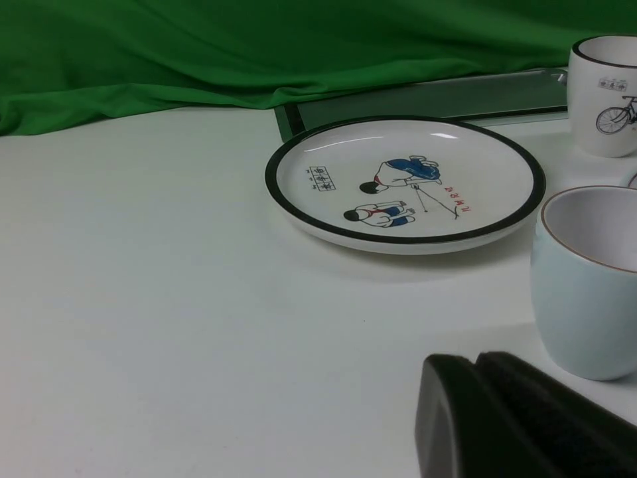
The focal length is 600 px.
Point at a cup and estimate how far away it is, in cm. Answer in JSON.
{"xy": [592, 279], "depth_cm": 25.0}
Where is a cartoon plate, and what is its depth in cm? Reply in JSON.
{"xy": [407, 183], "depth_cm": 44.3}
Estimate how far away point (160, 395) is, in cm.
30.3
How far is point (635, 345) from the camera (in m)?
0.261
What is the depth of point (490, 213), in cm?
39.6
